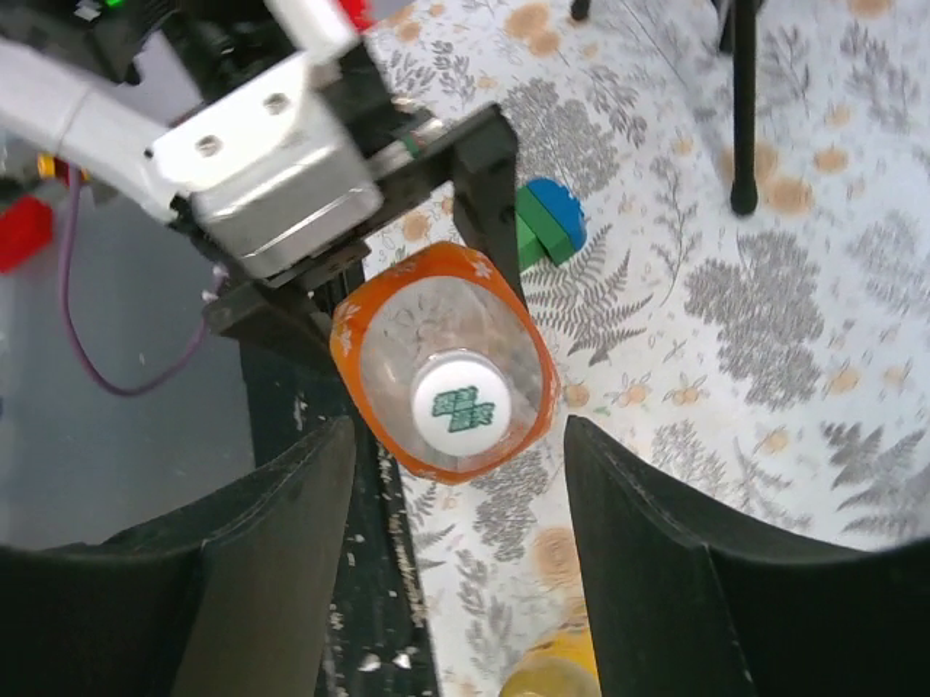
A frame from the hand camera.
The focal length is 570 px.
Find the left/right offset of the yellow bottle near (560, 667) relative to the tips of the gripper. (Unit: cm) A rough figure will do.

right: 4

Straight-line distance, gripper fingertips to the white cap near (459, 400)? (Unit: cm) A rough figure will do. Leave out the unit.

2

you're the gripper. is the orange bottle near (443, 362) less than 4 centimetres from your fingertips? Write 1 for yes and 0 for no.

1

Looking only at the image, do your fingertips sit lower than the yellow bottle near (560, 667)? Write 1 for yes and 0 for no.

0

